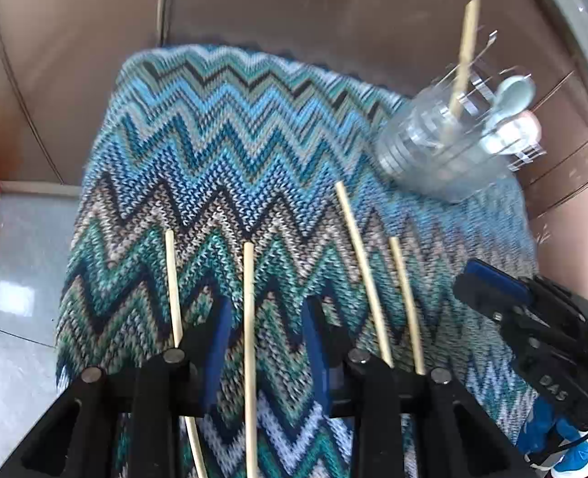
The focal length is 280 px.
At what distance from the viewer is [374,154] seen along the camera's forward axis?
266mm

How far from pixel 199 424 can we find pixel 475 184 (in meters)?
0.324

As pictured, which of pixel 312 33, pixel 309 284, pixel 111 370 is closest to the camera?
pixel 111 370

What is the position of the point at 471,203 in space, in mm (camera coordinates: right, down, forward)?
(228, -42, 303)

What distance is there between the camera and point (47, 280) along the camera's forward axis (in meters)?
0.469

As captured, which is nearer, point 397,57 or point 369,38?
point 369,38

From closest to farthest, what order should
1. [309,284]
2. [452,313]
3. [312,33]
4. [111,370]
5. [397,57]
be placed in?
[111,370]
[309,284]
[452,313]
[312,33]
[397,57]

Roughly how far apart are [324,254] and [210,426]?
5.58 inches

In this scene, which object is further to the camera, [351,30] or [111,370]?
[351,30]

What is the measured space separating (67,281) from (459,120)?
0.976ft

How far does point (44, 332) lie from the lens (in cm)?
42.9

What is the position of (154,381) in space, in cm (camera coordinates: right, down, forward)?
(-3.7, 3.9, 6.1)

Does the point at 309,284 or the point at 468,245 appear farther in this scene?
the point at 468,245

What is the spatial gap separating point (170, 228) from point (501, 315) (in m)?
0.215

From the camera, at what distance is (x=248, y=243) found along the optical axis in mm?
183

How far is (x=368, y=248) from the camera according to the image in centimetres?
22.1

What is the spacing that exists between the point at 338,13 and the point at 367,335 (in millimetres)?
315

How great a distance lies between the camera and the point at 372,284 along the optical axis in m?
0.206

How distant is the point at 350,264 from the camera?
21.0 centimetres

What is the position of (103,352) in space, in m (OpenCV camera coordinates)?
(-0.110, 0.069, 0.126)

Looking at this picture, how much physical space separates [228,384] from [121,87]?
0.257 meters

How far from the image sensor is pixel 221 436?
5.34 inches

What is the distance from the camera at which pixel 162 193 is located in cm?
17.0
